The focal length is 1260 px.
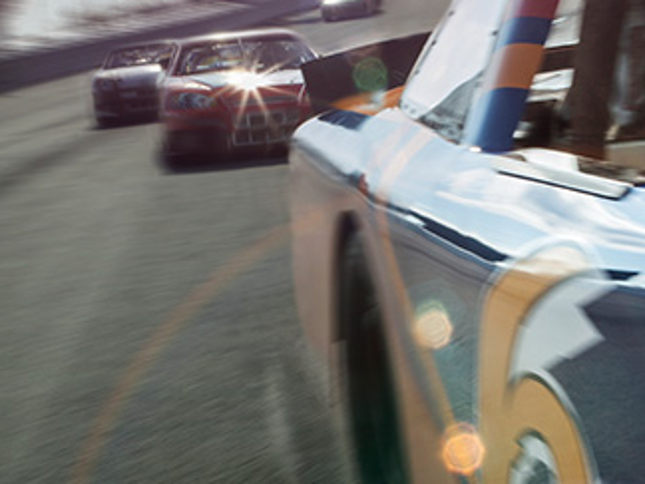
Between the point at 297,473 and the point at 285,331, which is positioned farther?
the point at 285,331

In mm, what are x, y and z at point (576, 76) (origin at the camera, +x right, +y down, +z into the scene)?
(510, -332, 2510)

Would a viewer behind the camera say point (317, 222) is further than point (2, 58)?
No

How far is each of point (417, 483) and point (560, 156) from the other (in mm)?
937

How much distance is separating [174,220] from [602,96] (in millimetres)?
6671

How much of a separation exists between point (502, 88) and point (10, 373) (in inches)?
130

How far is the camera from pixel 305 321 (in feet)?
12.9

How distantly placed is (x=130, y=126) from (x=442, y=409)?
15854 millimetres

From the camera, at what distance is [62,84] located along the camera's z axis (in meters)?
28.1

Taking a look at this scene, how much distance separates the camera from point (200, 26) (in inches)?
1519

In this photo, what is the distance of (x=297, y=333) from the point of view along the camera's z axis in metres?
5.40

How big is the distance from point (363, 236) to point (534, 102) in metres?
0.75

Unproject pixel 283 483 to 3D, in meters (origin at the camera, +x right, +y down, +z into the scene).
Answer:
(-0.11, 0.69, 3.66)

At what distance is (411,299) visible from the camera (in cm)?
257

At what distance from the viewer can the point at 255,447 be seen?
4.02m

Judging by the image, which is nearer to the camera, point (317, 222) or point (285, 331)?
point (317, 222)

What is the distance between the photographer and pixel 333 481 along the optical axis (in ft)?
11.9

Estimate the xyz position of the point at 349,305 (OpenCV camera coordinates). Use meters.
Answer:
(0.07, 0.16, 3.23)

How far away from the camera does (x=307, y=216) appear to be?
381 centimetres

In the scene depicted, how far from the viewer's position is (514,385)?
1949 mm

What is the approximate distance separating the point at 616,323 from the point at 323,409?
283cm

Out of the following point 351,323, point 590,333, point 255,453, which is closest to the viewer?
point 590,333

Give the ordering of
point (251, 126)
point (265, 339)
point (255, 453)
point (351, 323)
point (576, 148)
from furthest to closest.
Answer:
point (251, 126) > point (265, 339) > point (255, 453) > point (351, 323) > point (576, 148)
